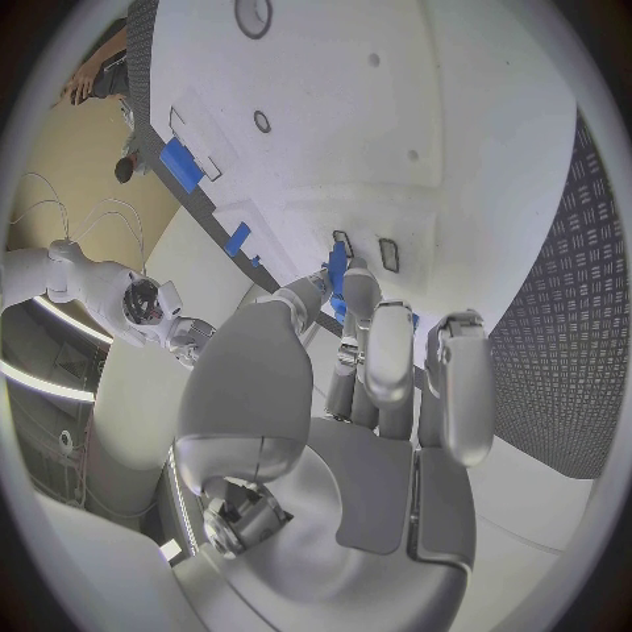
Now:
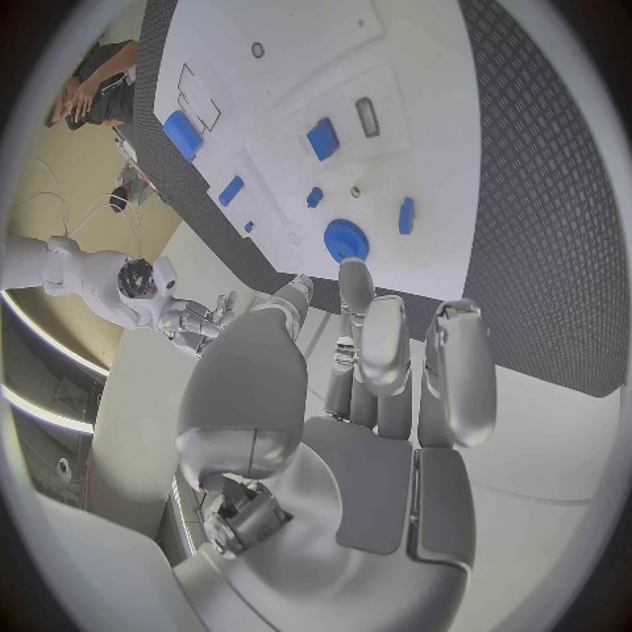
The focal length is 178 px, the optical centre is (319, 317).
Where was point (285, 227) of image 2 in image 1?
[293, 274]
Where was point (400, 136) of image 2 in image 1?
[423, 291]
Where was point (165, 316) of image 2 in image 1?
[172, 341]
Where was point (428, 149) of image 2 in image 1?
[448, 304]
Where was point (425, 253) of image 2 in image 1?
[424, 350]
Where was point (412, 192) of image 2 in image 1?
[422, 318]
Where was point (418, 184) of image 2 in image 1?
[429, 317]
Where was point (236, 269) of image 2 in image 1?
[241, 267]
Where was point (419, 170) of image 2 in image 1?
[433, 310]
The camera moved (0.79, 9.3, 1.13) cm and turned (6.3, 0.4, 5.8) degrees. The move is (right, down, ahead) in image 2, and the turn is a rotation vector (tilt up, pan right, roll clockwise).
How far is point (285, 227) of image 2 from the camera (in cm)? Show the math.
In image 1: (293, 274)
Lens distortion: too large to triangulate
Estimated depth: about 25.8 cm
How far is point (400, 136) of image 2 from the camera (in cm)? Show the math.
In image 1: (423, 291)
Lens distortion: too large to triangulate
Estimated depth: about 9.3 cm
